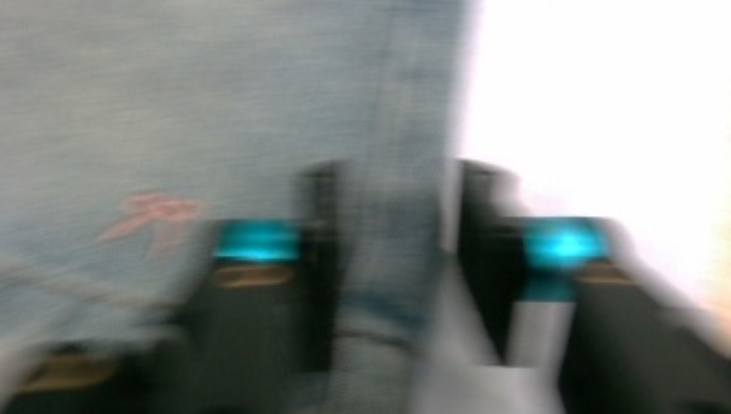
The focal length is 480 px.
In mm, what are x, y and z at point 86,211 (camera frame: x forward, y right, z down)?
(110, -65, 1)

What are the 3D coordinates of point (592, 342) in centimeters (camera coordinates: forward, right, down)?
(6.3, 3.0, 1.8)

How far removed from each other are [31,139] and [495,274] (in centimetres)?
11.4

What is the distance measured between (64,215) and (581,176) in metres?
0.137

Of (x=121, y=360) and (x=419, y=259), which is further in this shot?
(x=419, y=259)

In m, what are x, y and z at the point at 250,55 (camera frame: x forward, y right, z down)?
(0.132, -0.032, -0.041)

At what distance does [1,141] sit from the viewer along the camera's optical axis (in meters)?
0.116

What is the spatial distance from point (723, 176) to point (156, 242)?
0.160 m

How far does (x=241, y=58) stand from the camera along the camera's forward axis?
0.432 ft

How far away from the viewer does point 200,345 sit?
6.1cm

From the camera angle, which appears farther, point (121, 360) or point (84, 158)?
point (84, 158)

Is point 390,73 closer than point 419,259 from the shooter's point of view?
No

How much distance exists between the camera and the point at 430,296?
107 millimetres

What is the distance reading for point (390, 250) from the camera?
110 millimetres

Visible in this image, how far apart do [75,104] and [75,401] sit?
9.3 cm

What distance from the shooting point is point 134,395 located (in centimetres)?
5.9

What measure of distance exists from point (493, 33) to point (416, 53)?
32 millimetres

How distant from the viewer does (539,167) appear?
0.139 m

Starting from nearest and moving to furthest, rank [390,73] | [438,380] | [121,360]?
[121,360], [438,380], [390,73]

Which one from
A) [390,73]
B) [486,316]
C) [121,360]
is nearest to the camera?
[121,360]

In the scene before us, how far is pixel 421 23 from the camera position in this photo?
0.142m

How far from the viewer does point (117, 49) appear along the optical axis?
0.129 metres

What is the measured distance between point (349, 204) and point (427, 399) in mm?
48
